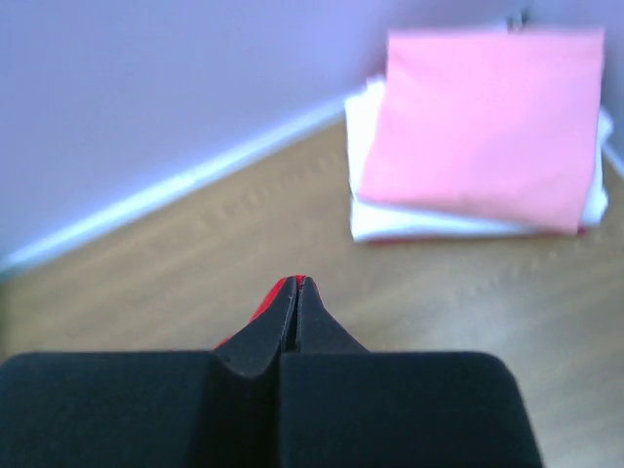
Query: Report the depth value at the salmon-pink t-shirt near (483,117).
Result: 0.406 m.
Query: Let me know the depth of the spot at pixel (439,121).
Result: 0.420 m.
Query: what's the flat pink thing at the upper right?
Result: It's a folded piece of cloth, probably a garment.
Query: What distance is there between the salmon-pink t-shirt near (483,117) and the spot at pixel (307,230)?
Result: 0.246 m.
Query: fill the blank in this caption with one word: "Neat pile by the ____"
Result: Wall
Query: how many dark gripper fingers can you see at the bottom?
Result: There are two gripper fingers.
